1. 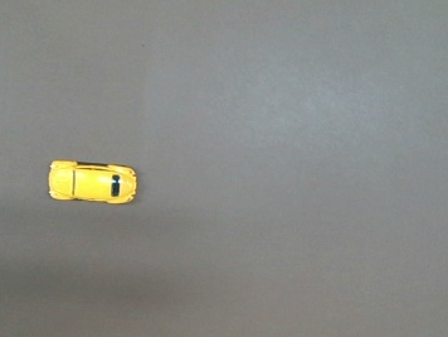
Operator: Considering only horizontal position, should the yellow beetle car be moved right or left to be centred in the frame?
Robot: right
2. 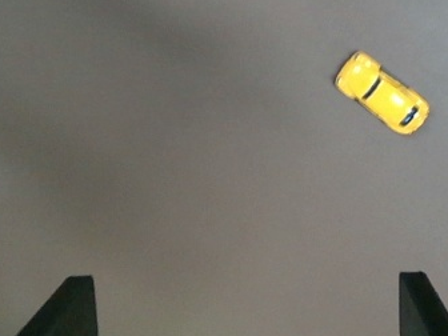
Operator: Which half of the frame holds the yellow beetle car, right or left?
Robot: right
